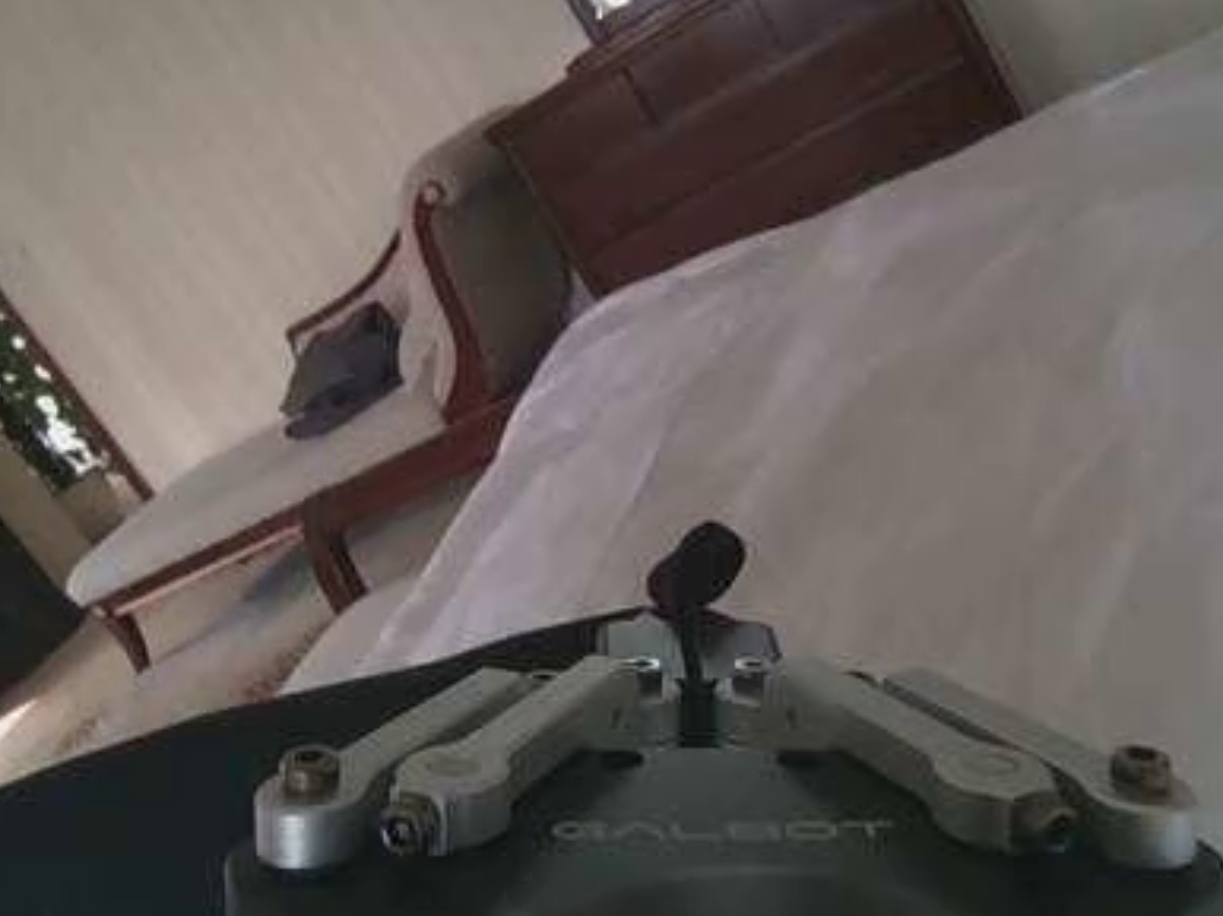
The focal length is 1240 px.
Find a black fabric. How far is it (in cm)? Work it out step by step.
Location: (350, 366)
Edges: (283, 409), (397, 333)
Apparent size = sqrt((397 - 283)**2 + (409 - 333)**2) = 137 px
Physical size ~ 40.2 cm
Depth = focal length * physical size / apparent size = 1240 * 40.2 / 137 = 363.9 cm
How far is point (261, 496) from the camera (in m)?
3.468
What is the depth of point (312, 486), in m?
3.325
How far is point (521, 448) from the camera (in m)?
1.345
